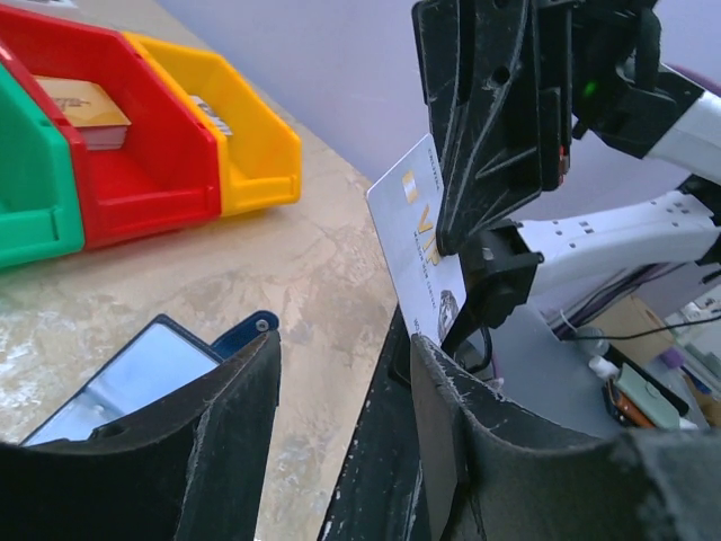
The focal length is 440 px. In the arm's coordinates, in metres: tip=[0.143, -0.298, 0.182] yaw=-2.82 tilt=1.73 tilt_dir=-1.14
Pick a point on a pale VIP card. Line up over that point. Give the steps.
Pale VIP card: pixel (403, 200)
Spot straight below the gripper: (174, 529)
Offset right in the picture ≈ -0.001 m
Offset up in the picture ≈ 0.040 m
Picture right, in the arm's axes = (cos(yaw), sin(yaw)) = (cos(-2.82), sin(-2.82)) = (-0.949, -0.316)
Picture up, in the arm's axes = (-sin(yaw), cos(yaw)) = (0.316, -0.949)
Move = offset right × picture right + offset up × picture up = -0.001 × (-0.949, -0.316) + 0.040 × (0.316, -0.949) = (0.014, -0.038) m
Target = tip + move = (0.143, -0.298) + (0.014, -0.038) = (0.157, -0.336) m
Length of the move = √(0.014² + (-0.038)²) = 0.040 m
Lined up before the move (within 0.02 m)? 0.040 ≥ 0.02, so no
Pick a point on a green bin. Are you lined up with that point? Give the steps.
Green bin: pixel (41, 222)
Spot straight below the gripper: (174, 529)
Offset right in the picture ≈ -0.140 m
Offset up in the picture ≈ 0.120 m
Picture right, in the arm's axes = (cos(yaw), sin(yaw)) = (cos(-2.82), sin(-2.82)) = (-0.949, -0.316)
Picture up, in the arm's axes = (-sin(yaw), cos(yaw)) = (0.316, -0.949)
Move = offset right × picture right + offset up × picture up = -0.140 × (-0.949, -0.316) + 0.120 × (0.316, -0.949) = (0.171, -0.070) m
Target = tip + move = (0.143, -0.298) + (0.171, -0.070) = (0.314, -0.368) m
Length of the move = √(0.171² + (-0.070)²) = 0.185 m
Lined up (within 0.02 m)? 0.185 ≥ 0.02, so no
